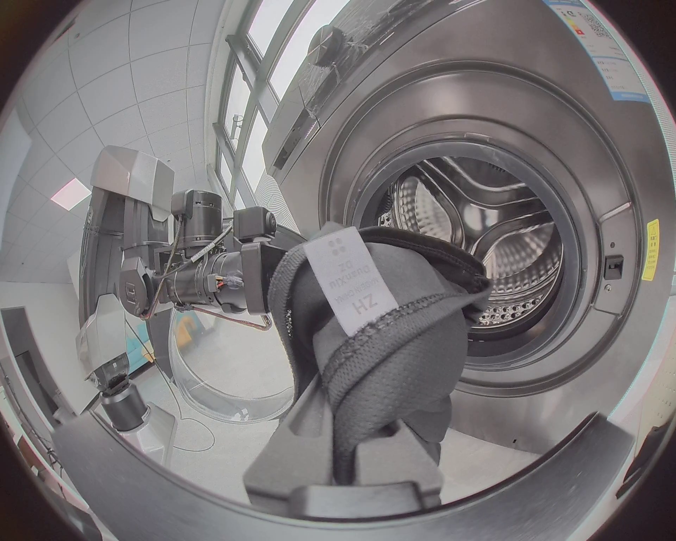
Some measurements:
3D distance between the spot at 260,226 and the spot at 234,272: 4.7 centimeters.
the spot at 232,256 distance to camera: 15.7 centimeters.
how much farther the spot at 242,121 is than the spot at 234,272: 141.2 centimeters.
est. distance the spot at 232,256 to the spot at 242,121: 238.6 centimeters.
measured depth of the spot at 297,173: 31.3 centimeters.
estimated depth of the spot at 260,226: 15.8 centimeters.
